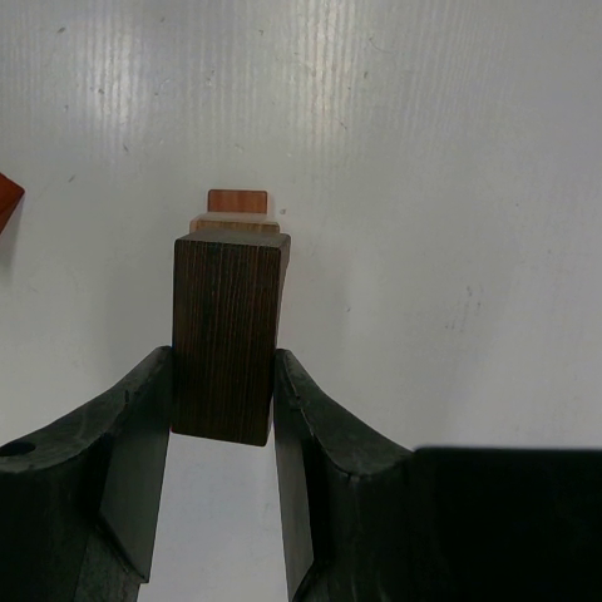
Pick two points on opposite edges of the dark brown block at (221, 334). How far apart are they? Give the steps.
Real span ≈ 2.9 cm
Edges: (173, 329), (274, 340)
Span in pixels = sqrt((274 - 173)^2 + (340 - 329)^2) = 102 px
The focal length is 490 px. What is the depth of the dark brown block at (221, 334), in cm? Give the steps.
Depth = focal length * real span / span in pixels = 490 * 2.9 / 102 = 13.9 cm
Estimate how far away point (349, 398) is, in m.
0.285
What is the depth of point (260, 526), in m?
0.308
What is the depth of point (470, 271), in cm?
26.5
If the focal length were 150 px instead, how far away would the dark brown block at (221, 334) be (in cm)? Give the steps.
Depth = focal length * real span / span in pixels = 150 * 2.9 / 102 = 4.3 cm
